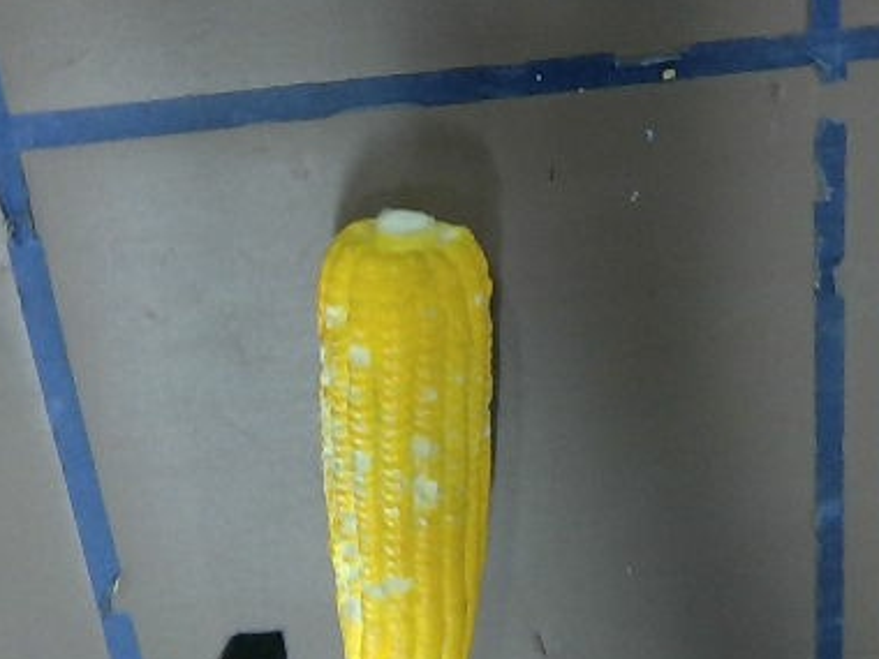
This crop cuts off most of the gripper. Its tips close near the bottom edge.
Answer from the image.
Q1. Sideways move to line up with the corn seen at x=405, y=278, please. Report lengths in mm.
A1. 42 mm to the left

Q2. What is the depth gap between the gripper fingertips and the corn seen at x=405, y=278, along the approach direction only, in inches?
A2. 4.8 in

